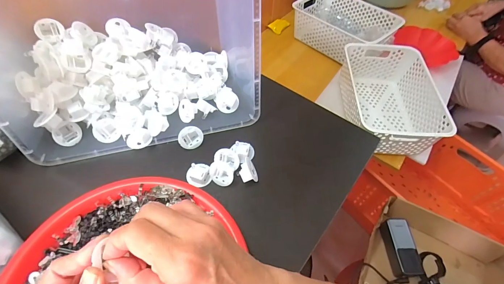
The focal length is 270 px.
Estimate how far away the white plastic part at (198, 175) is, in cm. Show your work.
Endpoints: (186, 178), (211, 178)
Physical size ≈ 3.2 cm
Size in the image = 211 − 186 = 25 px
Depth = focal length × physical size / size in the image = 270 × 3.2 / 25 = 34.6 cm
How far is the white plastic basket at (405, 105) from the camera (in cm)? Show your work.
Endpoints: (344, 114), (450, 114)
Physical size ≈ 28.1 cm
Size in the image = 450 − 344 = 106 px
Depth = focal length × physical size / size in the image = 270 × 28.1 / 106 = 71.6 cm
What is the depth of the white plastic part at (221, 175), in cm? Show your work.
Endpoints: (221, 161), (221, 186)
Physical size ≈ 3.1 cm
Size in the image = 186 − 161 = 25 px
Depth = focal length × physical size / size in the image = 270 × 3.1 / 25 = 33.5 cm
